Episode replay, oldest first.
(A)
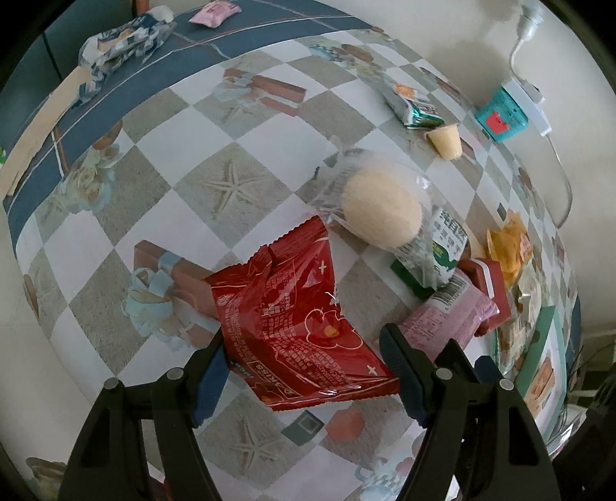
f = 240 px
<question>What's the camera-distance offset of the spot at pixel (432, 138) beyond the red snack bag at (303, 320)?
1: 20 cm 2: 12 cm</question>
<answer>2</answer>
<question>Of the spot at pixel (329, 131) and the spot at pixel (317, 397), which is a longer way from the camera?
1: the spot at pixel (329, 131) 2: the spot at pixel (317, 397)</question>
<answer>1</answer>
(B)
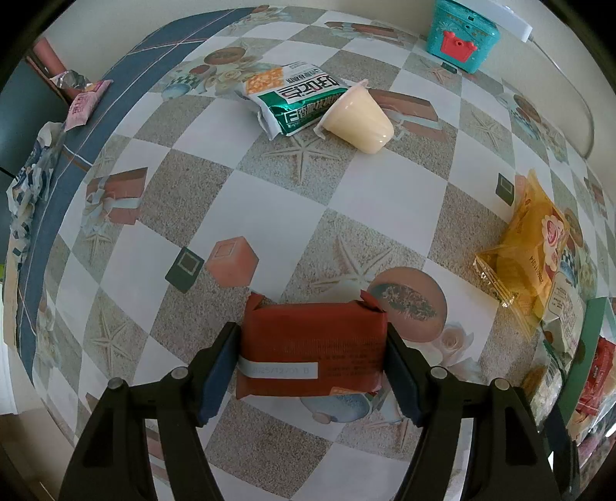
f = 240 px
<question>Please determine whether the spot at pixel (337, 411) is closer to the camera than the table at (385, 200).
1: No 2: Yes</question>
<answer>2</answer>
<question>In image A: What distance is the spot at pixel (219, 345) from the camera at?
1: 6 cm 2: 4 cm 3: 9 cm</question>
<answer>3</answer>
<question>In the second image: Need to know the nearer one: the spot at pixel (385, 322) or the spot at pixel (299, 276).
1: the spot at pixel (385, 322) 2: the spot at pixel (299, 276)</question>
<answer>1</answer>
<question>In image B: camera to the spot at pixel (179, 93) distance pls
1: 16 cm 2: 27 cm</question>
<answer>1</answer>
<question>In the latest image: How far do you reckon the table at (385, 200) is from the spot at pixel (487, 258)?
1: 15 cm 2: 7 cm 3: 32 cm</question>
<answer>2</answer>
